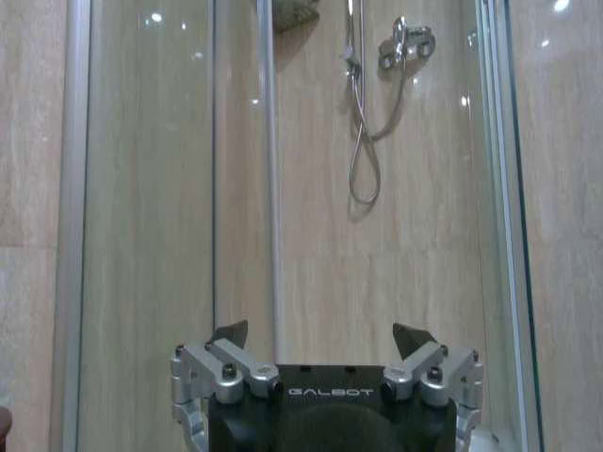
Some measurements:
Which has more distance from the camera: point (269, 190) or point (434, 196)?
point (434, 196)
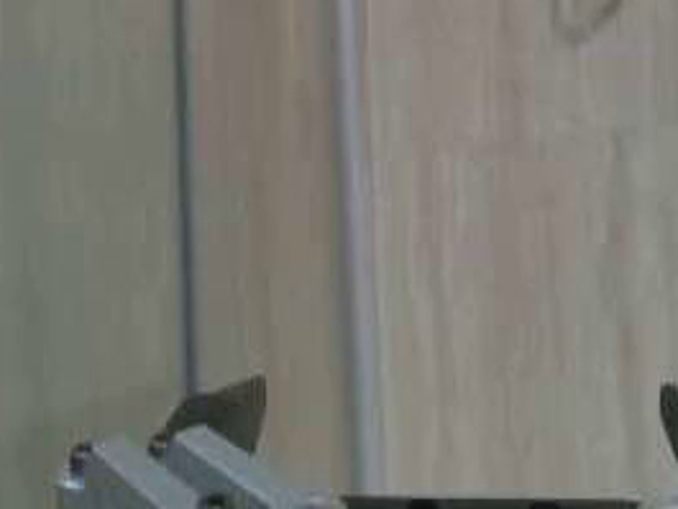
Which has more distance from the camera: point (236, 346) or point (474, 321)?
point (474, 321)
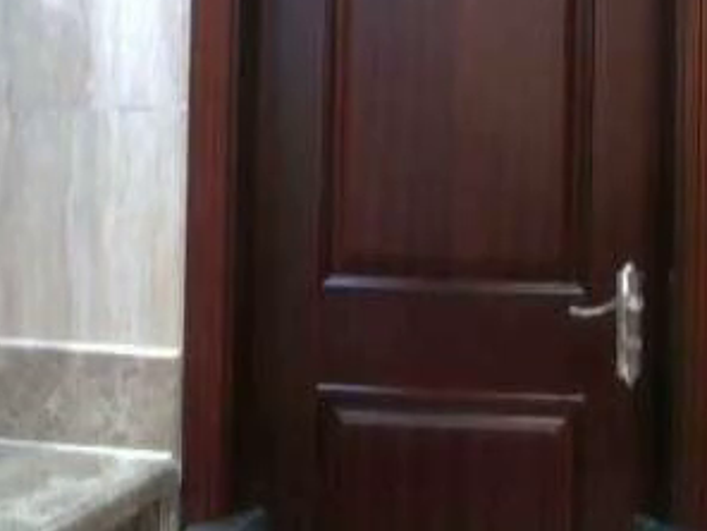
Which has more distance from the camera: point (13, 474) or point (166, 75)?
point (166, 75)
